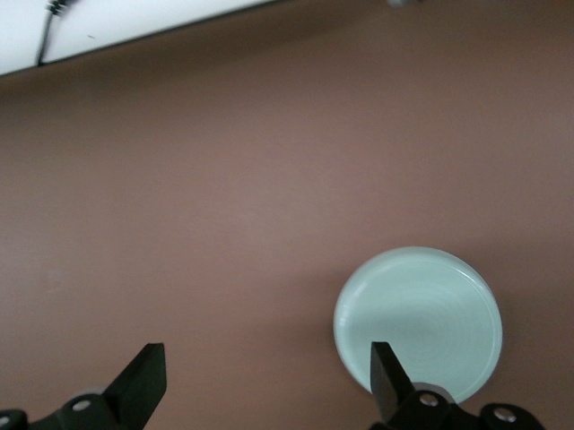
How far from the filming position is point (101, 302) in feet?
1.449

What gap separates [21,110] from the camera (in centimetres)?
46.8

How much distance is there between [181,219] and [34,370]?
0.282 meters

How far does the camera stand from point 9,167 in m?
0.468

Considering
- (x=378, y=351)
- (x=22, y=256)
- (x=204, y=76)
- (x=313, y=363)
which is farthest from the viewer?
(x=22, y=256)

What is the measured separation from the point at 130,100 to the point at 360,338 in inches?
15.94

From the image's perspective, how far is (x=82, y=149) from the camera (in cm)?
45.3

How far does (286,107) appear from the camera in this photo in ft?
1.364

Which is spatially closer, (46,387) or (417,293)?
(417,293)

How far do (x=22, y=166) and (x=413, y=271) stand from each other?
1.696 ft

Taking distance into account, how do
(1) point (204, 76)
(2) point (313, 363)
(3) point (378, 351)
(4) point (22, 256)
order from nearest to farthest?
(3) point (378, 351), (2) point (313, 363), (1) point (204, 76), (4) point (22, 256)

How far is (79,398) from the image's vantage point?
0.106 metres

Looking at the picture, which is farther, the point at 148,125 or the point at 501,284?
the point at 148,125

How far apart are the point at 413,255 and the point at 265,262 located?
0.548ft

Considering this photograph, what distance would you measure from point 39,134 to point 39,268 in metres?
0.179

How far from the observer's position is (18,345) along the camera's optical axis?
1.497 feet

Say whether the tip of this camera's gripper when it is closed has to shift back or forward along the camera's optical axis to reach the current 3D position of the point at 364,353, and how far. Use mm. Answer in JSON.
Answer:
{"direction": "forward", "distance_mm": 212}

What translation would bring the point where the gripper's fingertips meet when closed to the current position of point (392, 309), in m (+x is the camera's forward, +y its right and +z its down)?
(0.207, 0.120, 0.035)

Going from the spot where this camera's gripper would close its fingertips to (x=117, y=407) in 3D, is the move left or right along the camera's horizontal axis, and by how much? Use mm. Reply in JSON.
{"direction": "left", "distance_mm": 46}

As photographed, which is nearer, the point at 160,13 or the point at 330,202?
the point at 330,202

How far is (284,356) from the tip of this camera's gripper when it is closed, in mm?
263

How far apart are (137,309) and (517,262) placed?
1.470 ft

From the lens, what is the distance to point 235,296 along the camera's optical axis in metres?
0.418

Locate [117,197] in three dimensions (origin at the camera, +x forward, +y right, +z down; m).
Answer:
(0.443, -0.220, -0.027)

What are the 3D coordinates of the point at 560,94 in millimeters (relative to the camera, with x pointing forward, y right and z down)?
(373, 293, -135)

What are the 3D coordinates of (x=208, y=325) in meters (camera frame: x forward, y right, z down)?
(0.421, -0.099, 0.130)

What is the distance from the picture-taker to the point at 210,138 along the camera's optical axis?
1.406 ft
